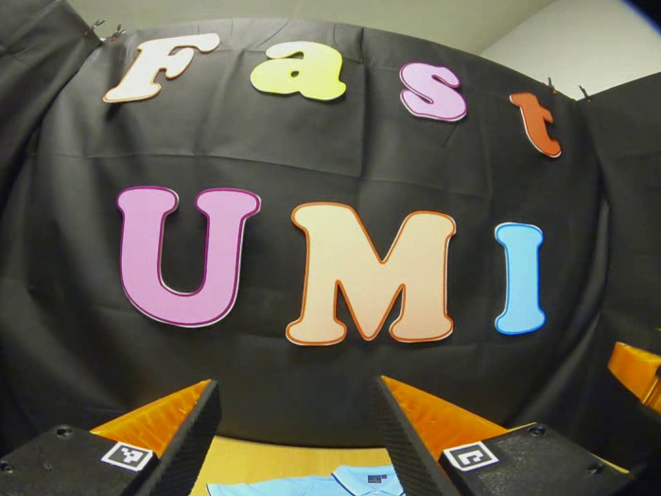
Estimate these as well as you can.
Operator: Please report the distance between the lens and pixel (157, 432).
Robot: I'd say 79 millimeters.
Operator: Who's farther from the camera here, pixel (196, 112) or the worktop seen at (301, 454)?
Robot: The farther one is pixel (196, 112).
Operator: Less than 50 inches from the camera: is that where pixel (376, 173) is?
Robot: yes
